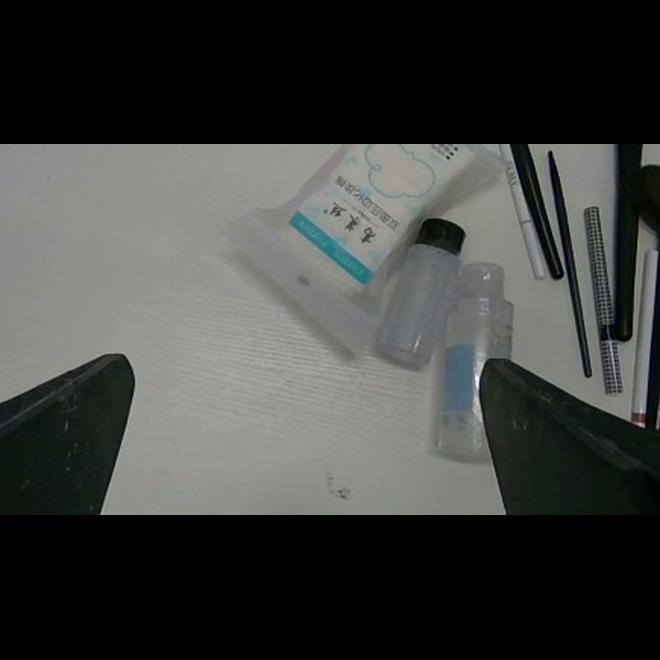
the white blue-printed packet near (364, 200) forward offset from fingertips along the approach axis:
8 inches.
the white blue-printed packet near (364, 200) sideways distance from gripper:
Right 1 inch.
